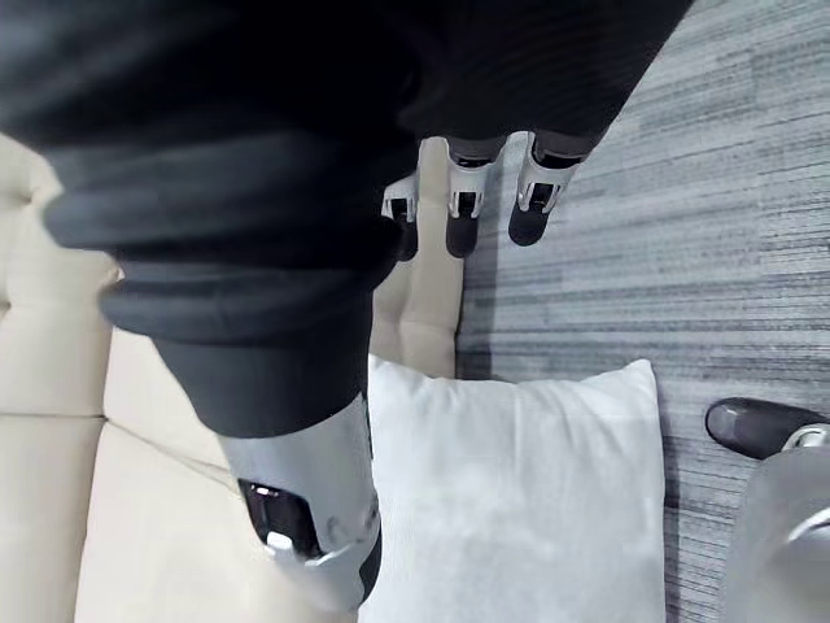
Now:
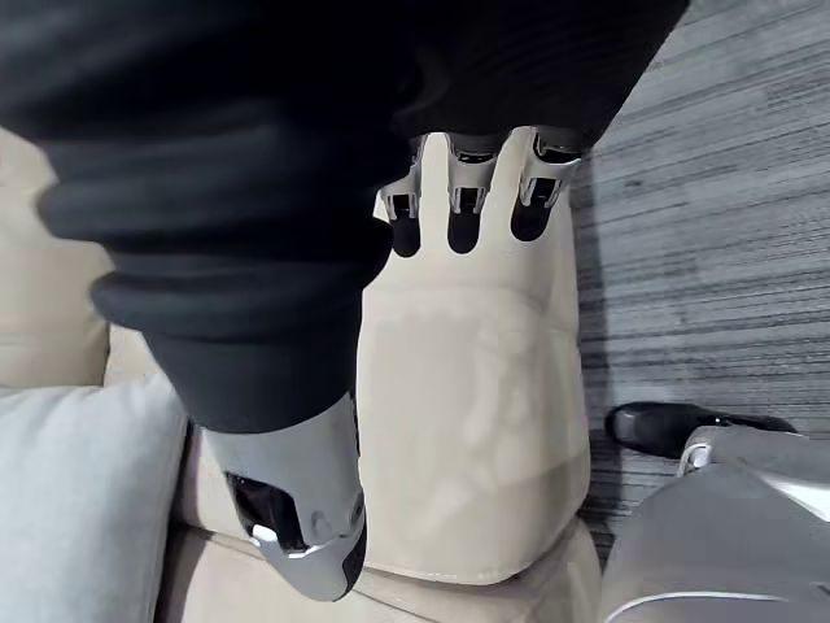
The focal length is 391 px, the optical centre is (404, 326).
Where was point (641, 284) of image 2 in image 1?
[519, 289]
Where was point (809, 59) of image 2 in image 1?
[686, 90]
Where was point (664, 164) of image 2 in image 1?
hidden
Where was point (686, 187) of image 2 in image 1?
[565, 207]
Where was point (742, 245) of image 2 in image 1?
[596, 262]
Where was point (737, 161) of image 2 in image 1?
[605, 187]
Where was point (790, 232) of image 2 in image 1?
[634, 253]
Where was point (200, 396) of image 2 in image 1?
on the gripper
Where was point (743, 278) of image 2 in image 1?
[592, 289]
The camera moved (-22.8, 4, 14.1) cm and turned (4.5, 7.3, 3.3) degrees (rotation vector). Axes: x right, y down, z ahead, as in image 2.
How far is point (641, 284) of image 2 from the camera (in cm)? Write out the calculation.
In image 1: (519, 289)
Lens distortion: small
With the camera's turn undone = (519, 289) rotated by (-4.5, -7.3, -3.3) degrees = (465, 316)
Shift in x = 465 - 641 = -176 px
Pixels from centre = 465 - 404 = 61 px
Depth = (focal length · move right - pixels from centre · move ahead) / shift = (391 · (-22.8) - 61 · 14.1) / (-176) = (-8914.8 - 860.1) / (-176) = -9774.9 / (-176) = 55.5 cm
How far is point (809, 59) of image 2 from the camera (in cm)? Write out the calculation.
In image 1: (686, 90)
Lens distortion: too large to triangulate
Depth by eye ≈ 50.3 cm
